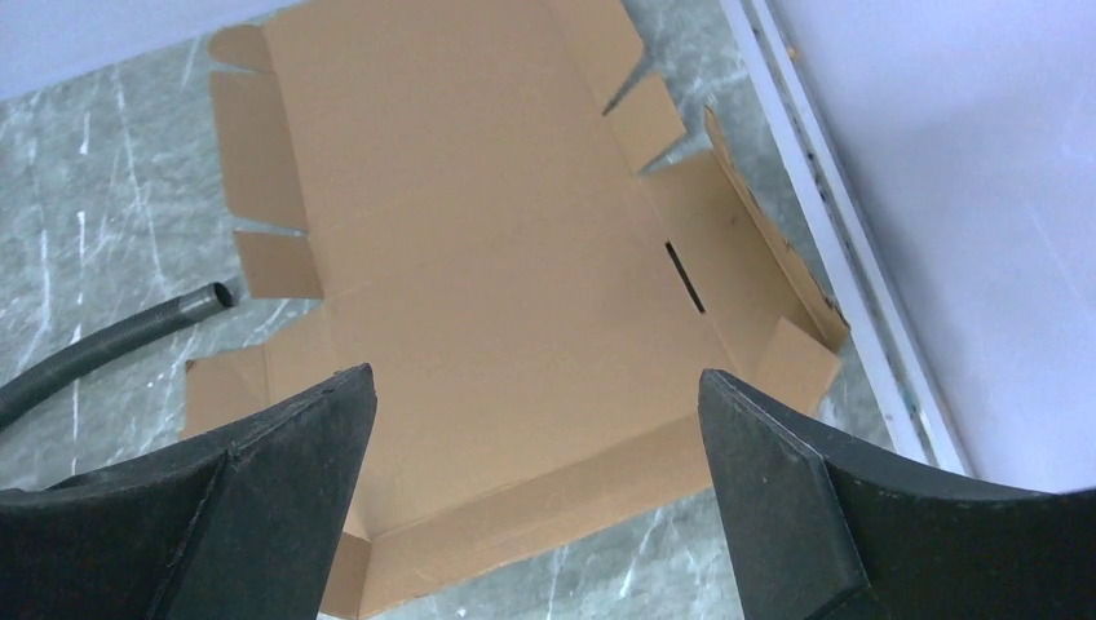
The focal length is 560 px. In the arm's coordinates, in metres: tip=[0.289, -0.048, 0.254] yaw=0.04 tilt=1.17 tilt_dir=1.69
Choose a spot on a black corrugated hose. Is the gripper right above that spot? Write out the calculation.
Black corrugated hose: at (184, 310)
Going straight down, the gripper lands at: (617, 436)
Error right in the picture ≈ -0.338 m
Error up in the picture ≈ 0.099 m
Picture right, in the arm's axes = (cos(yaw), sin(yaw)) = (cos(0.04), sin(0.04)) = (0.999, 0.040)
Picture up, in the arm's axes = (-sin(yaw), cos(yaw)) = (-0.040, 0.999)
Move = error right × picture right + error up × picture up = -0.338 × (0.999, 0.040) + 0.099 × (-0.040, 0.999) = (-0.342, 0.085) m
Target = tip + move = (0.289, -0.048) + (-0.342, 0.085) = (-0.053, 0.037) m
Distance to move = √((-0.342)² + 0.085²) = 0.352 m
Lined up (within 0.02 m)? 0.352 ≥ 0.02, so no
